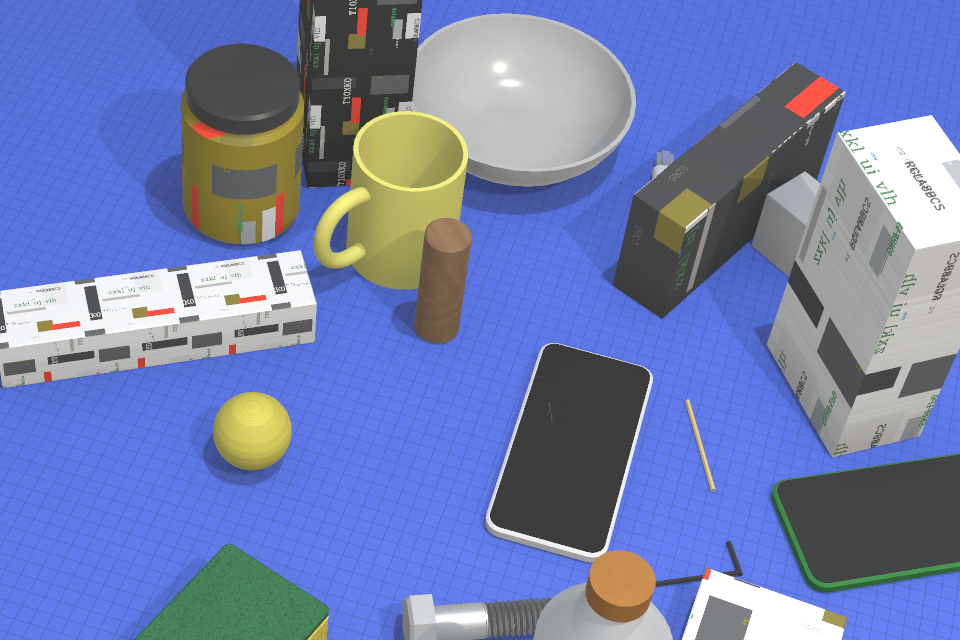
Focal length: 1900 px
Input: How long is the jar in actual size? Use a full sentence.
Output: The physical length of the jar comes to roughly 12.4 centimeters.
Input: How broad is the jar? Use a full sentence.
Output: To fit around the jar, the fingers should spread 7.3 centimeters.
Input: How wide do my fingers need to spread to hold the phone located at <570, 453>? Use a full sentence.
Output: The physical width of the phone located at <570, 453> comes out to 7.0 centimeters.
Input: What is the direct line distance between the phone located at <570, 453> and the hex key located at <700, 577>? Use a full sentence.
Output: The Euclidean distance from the phone located at <570, 453> to the hex key located at <700, 577> measures 10.6 centimeters.
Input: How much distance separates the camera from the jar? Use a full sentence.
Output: Relative to the camera, the jar sits at a depth of 113.0 centimeters.
